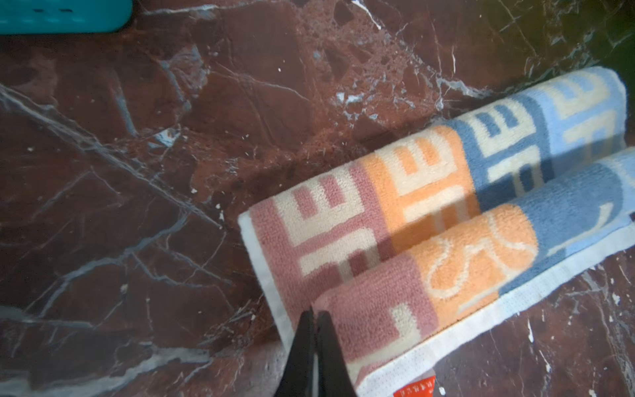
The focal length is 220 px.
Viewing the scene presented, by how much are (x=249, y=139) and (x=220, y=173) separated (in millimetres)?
26

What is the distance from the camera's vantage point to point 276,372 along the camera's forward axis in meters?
0.12

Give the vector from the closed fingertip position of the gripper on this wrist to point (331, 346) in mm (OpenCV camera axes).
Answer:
(6, -6, -22)

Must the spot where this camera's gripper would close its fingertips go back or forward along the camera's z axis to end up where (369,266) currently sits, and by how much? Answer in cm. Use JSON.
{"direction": "forward", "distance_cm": 2.3}

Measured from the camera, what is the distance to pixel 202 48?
0.14 m

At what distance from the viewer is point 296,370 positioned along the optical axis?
6.4 centimetres

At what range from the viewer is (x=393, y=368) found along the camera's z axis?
4.54 inches

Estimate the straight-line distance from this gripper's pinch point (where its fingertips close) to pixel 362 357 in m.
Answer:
0.03

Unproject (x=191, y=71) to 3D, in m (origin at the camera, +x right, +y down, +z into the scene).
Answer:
(-0.075, -0.071, 0.135)

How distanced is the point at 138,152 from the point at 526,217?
211 millimetres

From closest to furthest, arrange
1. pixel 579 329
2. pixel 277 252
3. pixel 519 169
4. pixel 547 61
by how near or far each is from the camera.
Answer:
pixel 277 252 < pixel 519 169 < pixel 579 329 < pixel 547 61

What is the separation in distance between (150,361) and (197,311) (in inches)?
1.23

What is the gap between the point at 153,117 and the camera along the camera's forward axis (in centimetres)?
12.8

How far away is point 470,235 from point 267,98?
135mm

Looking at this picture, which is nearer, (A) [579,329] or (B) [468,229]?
(B) [468,229]

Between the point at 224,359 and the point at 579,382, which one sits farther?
the point at 579,382

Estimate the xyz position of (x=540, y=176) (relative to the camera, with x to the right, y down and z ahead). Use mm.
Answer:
(143, -13, 142)

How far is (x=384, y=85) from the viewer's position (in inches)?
6.10

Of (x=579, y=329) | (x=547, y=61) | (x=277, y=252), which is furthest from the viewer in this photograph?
(x=547, y=61)

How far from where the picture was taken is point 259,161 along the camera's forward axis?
136 millimetres

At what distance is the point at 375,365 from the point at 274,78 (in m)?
0.16

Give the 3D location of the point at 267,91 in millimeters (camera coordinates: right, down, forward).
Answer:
(-31, -63, 141)

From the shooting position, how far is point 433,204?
126mm

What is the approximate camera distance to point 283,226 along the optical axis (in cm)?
10.8

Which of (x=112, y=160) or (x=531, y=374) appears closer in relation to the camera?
(x=112, y=160)

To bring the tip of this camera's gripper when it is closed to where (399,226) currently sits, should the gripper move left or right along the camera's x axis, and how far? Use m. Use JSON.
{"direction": "right", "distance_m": 0.046}

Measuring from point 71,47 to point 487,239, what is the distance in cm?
24.3
